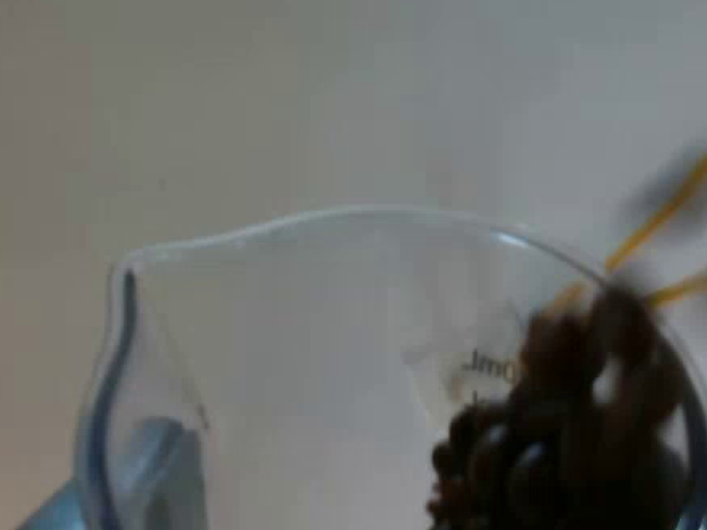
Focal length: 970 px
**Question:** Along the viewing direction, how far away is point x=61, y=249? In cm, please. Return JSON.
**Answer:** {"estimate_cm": 65.3}

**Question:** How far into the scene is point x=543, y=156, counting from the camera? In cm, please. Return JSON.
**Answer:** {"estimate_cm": 72.7}

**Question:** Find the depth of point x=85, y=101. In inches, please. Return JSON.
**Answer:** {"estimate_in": 25.4}

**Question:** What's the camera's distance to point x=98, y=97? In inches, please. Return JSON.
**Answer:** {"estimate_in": 25.5}

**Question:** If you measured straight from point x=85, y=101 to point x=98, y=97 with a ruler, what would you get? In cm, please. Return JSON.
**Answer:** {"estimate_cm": 0.9}

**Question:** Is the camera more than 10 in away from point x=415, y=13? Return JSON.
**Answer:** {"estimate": true}

